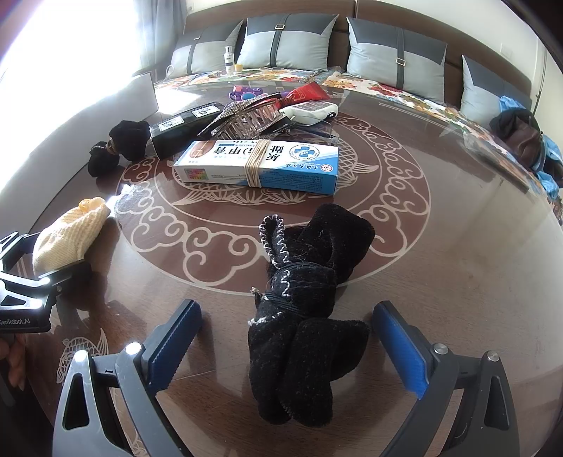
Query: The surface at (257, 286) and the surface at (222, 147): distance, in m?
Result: Around 0.128 m.
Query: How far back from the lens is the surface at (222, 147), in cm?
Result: Around 17.7 cm.
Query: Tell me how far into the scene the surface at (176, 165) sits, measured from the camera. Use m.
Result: The depth is 0.170 m.
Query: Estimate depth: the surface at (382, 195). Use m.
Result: Maybe 0.175 m.
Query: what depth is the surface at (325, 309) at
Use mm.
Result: Looks like 87 mm.
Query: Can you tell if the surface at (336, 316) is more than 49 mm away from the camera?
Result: yes
